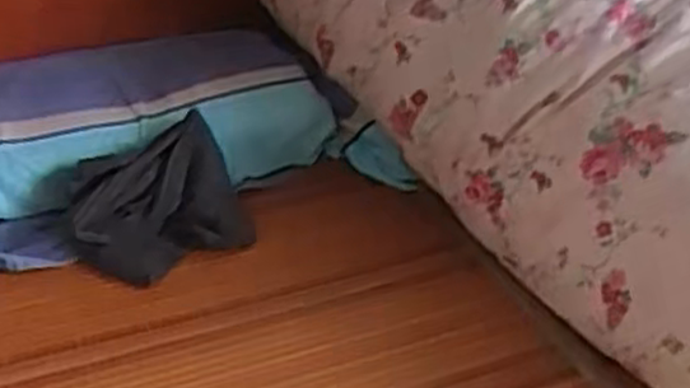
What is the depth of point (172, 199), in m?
1.124
